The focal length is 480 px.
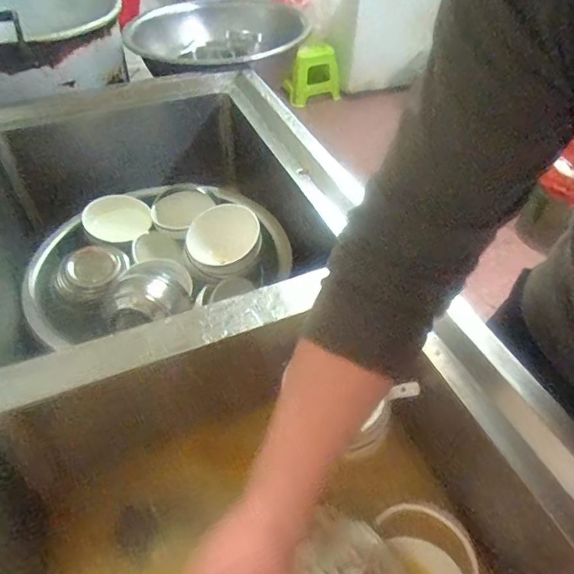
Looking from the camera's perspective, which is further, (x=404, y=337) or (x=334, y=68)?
(x=334, y=68)

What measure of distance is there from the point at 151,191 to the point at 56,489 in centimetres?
53.4

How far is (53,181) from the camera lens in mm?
853

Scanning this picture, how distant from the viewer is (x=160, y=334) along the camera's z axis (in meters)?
0.509

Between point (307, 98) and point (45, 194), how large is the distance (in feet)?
6.252

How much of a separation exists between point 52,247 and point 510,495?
71.6 centimetres

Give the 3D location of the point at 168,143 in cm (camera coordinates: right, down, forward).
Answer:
(-23.0, -27.8, 91.8)

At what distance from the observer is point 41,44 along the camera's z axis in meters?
0.814

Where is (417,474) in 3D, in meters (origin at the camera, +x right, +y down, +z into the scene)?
(0.142, 0.203, 0.528)

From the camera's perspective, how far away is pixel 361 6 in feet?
8.118

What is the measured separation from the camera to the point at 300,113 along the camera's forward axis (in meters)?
2.499

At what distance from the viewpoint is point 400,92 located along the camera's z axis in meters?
2.645

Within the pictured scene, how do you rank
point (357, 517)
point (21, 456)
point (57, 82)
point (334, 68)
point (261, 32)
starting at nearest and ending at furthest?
point (21, 456) < point (357, 517) < point (57, 82) < point (261, 32) < point (334, 68)

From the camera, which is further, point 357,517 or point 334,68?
point 334,68

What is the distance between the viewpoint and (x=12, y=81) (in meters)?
0.844

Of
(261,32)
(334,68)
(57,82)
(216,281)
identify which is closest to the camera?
(216,281)

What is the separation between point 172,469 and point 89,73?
0.823 meters

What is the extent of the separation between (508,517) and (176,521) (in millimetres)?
348

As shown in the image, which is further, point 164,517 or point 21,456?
point 164,517

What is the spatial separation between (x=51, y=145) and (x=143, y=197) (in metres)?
0.186

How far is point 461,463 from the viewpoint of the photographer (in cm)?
52.4

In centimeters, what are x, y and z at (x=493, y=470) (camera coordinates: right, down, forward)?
(22.1, 19.5, 51.5)

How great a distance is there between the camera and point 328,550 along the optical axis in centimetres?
50.3
